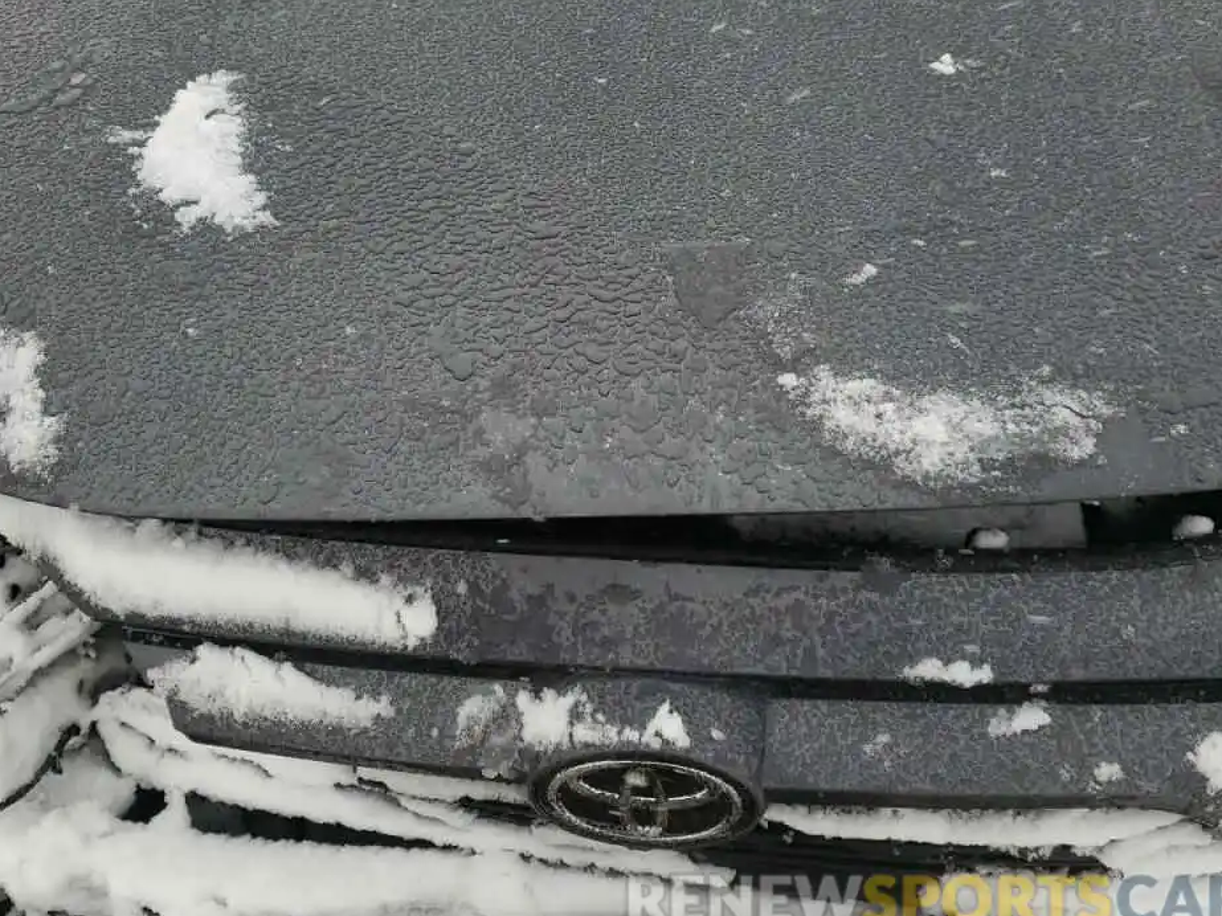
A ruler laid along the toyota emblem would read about 0.6 feet.
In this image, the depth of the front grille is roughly 5.0 feet.
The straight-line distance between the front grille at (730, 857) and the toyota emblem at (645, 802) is 0.5 feet.
